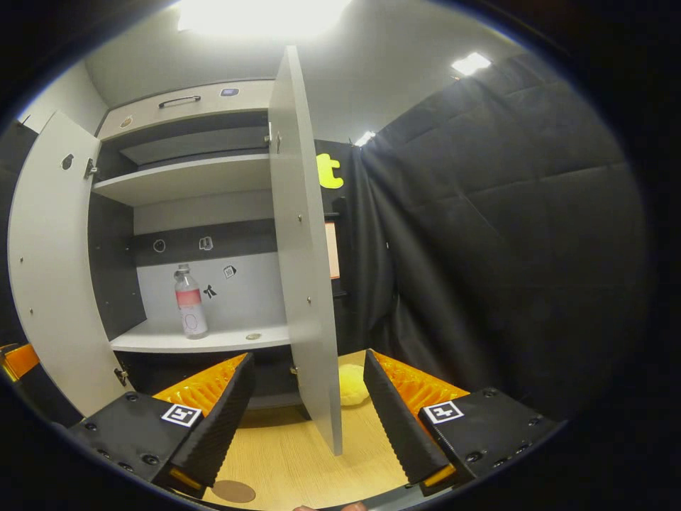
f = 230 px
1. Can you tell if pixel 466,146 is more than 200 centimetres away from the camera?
no
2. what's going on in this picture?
a two-fingered gripper faces an open white and dark cabinet with a clear bottle on its shelf, next to some black curtains.
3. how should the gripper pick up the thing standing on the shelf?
close gently around the middle of the bottle and keep it upright so it doesn't get squashed or tip over.
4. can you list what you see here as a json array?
["cabinet with open doors", "clear bottle with a pink label", "gripper fingers", "black curtain", "wooden surface", "yellow object behind the door", "brown round patch or disc", "ceiling lights"]
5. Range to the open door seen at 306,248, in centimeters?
about 22.0 centimetres
